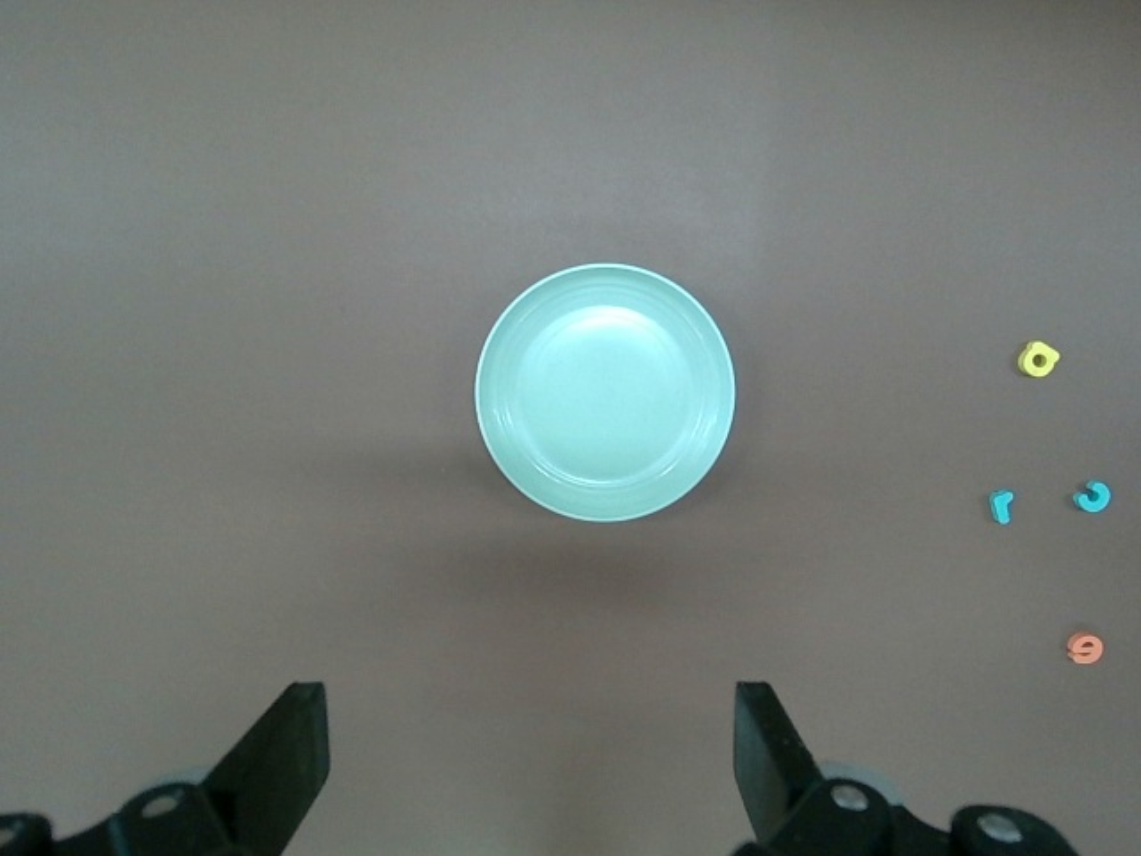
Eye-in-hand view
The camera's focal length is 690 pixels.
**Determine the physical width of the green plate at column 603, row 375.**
19.6 centimetres

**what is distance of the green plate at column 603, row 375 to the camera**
54.3 centimetres

